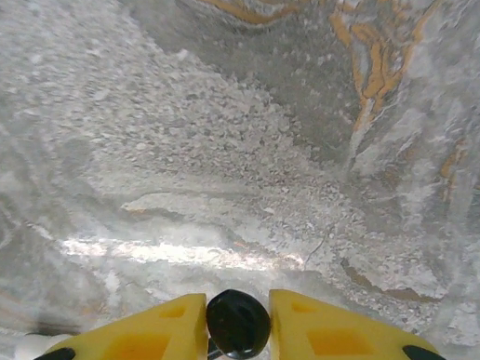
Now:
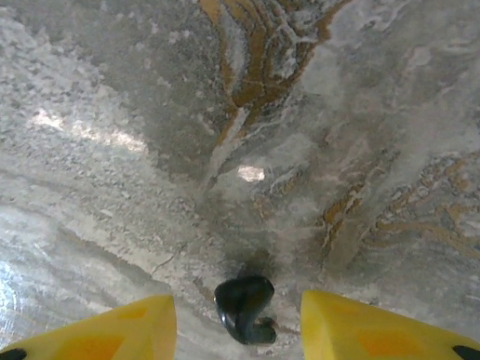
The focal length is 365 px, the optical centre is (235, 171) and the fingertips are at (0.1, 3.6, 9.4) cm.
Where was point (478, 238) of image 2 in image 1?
out of view
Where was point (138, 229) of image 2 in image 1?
[294, 220]
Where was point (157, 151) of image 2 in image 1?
[310, 145]
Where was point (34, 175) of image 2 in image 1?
[214, 189]
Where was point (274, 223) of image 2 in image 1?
[403, 188]
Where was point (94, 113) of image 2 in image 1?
[264, 126]
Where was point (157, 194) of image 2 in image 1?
[310, 183]
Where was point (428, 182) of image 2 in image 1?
out of view
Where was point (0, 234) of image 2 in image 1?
[177, 254]
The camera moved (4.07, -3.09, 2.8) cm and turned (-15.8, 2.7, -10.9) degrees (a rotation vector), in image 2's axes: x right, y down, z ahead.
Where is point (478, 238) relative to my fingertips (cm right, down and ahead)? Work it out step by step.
In image 1: out of view, so can't triangulate
Estimated depth ≈ 8.6 cm
Right of the camera = (x - centre x) * depth / focal length = (478 - 235) * 8.6 / 365 = 5.7 cm
Down from the camera = (y - centre y) * depth / focal length = (238 - 171) * 8.6 / 365 = 1.6 cm
From the fingertips = (right, down, depth) - fingertips = (5.7, 1.6, 8.6) - (0.1, 3.6, 9.4) = (5.6, -2.0, -0.8) cm
Would closing now pinch that exact spot? no
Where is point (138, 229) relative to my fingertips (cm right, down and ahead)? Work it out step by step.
In image 1: (294, 220)
Lens distortion: small
Without the rotation = (294, 220) rotated by (15.8, -2.7, 10.9) degrees = (276, 128)
Shift in x = 276 - 138 = 138 px
Pixels from centre = 276 - 235 = 41 px
Depth = (focal length * move right - pixels from centre * move ahead) / shift = (365 * 4.07 - 41 * 2.8) / 138 = (1485.55 - 114.8) / 138 = 1370.75 / 138 = 9.9 cm
Right of the camera = (x - centre x) * depth / focal length = (138 - 235) * 9.9 / 365 = -2.6 cm
Down from the camera = (y - centre y) * depth / focal length = (229 - 171) * 9.9 / 365 = 1.6 cm
From the fingertips = (right, down, depth) - fingertips = (-2.6, 1.6, 9.9) - (0.1, 3.6, 9.4) = (-2.7, -2.0, 0.5) cm
Would closing now pinch that exact spot? maybe
